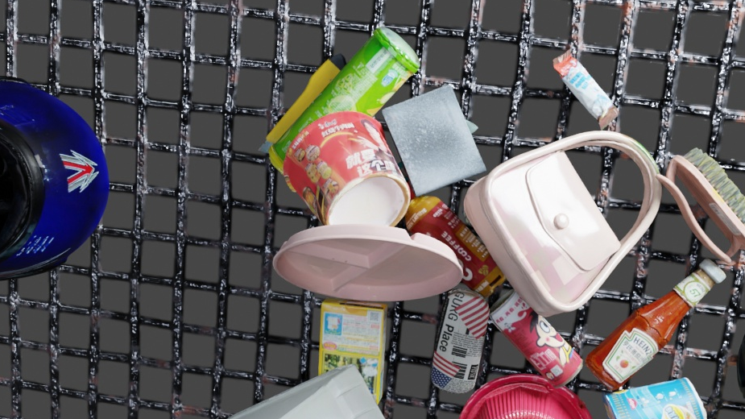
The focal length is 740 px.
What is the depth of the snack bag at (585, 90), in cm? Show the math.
Opposite edges: (559, 55), (613, 122)
True span across the line of sight ≈ 10.6 cm
Span in pixels = √((613 − 559)² + (122 − 55)²) = 86 px
Depth = focal length × true span / span in pixels = 740 × 10.6 / 86 = 91.2 cm
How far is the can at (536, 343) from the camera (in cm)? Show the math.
Opposite edges: (498, 299), (574, 378)
True span across the line of sight ≈ 14.4 cm
Span in pixels = √((574 − 498)² + (378 − 299)²) = 110 px
Depth = focal length × true span / span in pixels = 740 × 14.4 / 110 = 96.9 cm
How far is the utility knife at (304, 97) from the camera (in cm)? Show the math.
Opposite edges: (343, 55), (259, 149)
True span across the line of sight ≈ 16.4 cm
Span in pixels = √((343 − 259)² + (149 − 55)²) = 126 px
Depth = focal length × true span / span in pixels = 740 × 16.4 / 126 = 96.3 cm
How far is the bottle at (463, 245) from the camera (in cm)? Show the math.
Opposite edges: (410, 201), (500, 286)
True span across the line of sight ≈ 15.8 cm
Span in pixels = √((500 − 410)² + (286 − 201)²) = 124 px
Depth = focal length × true span / span in pixels = 740 × 15.8 / 124 = 94.3 cm
